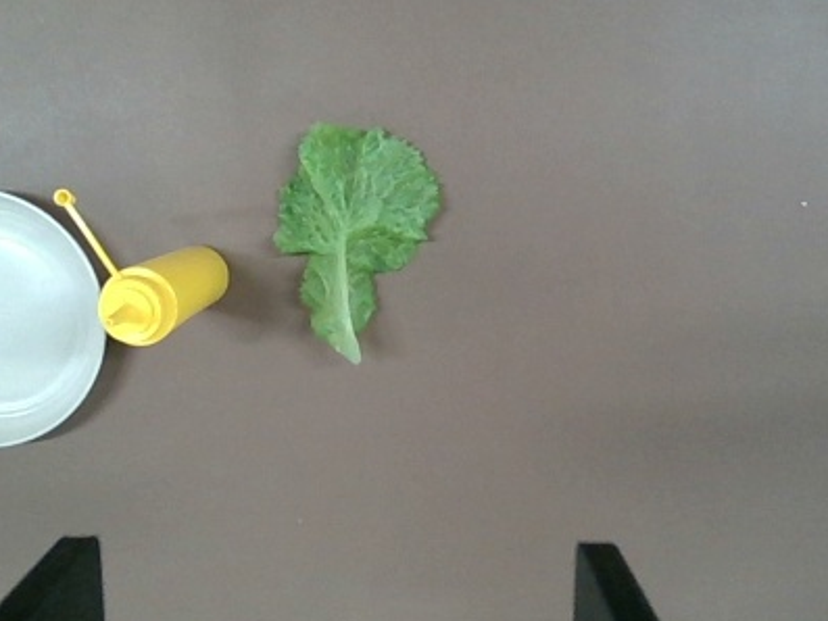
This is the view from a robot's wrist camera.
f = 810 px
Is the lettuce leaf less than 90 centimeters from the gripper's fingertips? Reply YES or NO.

YES

